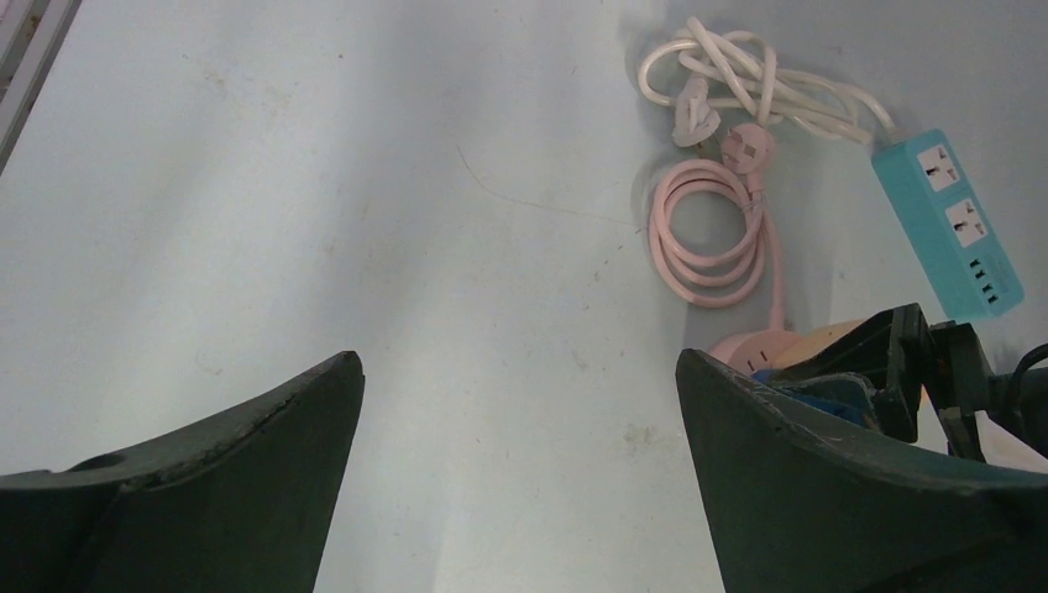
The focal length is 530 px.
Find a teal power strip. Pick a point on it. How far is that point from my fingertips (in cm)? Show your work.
Where the fingertips would meet: at (519, 361), depth ≈ 14.9 cm
Teal power strip: at (954, 241), depth ≈ 41.8 cm
Forward = object depth - fingertip depth = 41.8 - 14.9 = 26.9 cm
Right of the fingertips ≈ 34.2 cm
Down from the fingertips ≈ -6.2 cm
Straight-line distance = √(forward² + right² + down²) = √(26.9² + 34.2² + (-6.2)²) = 44.0 cm
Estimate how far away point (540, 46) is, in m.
0.382
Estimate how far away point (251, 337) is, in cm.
30.0
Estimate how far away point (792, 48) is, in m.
0.447
